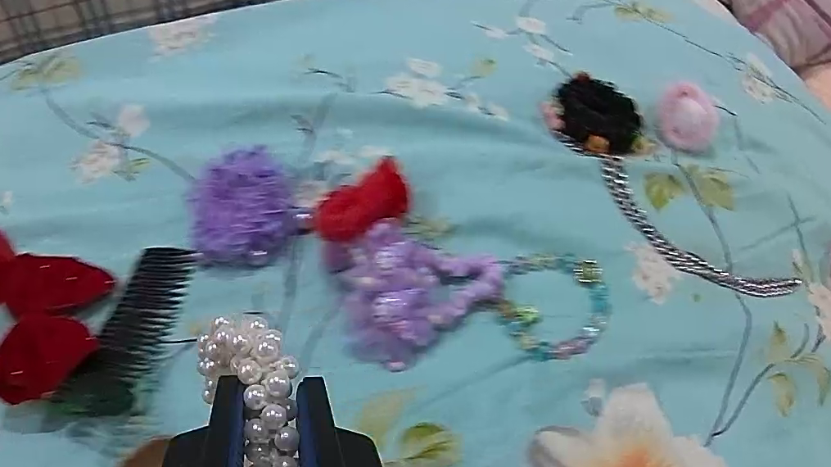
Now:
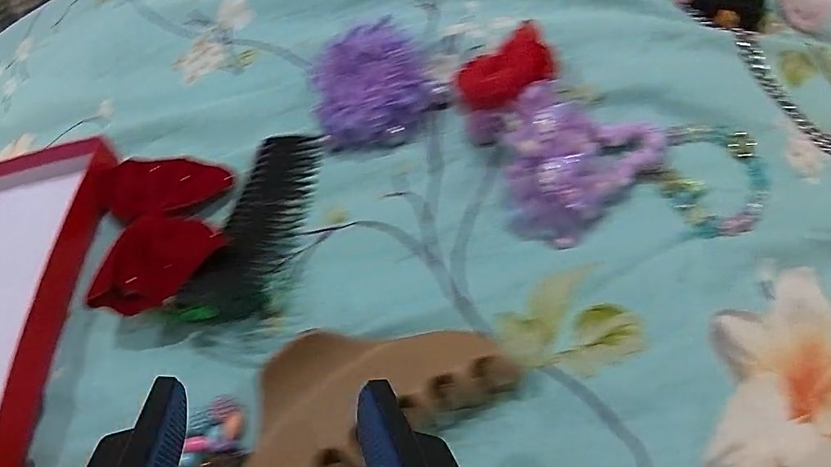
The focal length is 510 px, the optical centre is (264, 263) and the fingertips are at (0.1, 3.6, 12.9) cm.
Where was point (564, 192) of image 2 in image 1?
[396, 323]
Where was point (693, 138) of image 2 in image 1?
[538, 267]
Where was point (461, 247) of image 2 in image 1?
[302, 366]
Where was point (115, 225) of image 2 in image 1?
[6, 317]
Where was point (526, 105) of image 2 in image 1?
[372, 241]
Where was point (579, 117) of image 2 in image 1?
[420, 253]
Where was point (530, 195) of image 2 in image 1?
[369, 323]
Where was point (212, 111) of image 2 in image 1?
[101, 215]
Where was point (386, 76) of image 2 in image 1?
[253, 204]
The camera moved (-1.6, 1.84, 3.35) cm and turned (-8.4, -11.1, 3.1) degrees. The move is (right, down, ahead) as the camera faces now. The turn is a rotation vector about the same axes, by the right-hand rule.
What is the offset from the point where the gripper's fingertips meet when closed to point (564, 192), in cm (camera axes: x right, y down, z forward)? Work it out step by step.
Match in image 1: (396, 323)
Lens distortion: too large to triangulate
Depth by eye ≈ 17.0 cm
Right of the camera ≈ 11.5 cm
Down from the camera ≈ -2.7 cm
From the fingertips = (right, down, depth) − fingertips = (11.5, -2.7, 17.0) − (0.1, 3.6, 12.9) = (11.4, -6.3, 4.1) cm
If I closed now, would that point be between the fingertips? no
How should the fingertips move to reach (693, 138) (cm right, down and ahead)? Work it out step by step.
Match in image 1: (538, 267)
Lens distortion: too large to triangulate
Depth by eye ≈ 16.3 cm
Right of the camera ≈ 19.4 cm
Down from the camera ≈ -5.6 cm
From the fingertips = (right, down, depth) − fingertips = (19.4, -5.6, 16.3) − (0.1, 3.6, 12.9) = (19.3, -9.2, 3.4) cm
If I closed now, would that point be between the fingertips? no
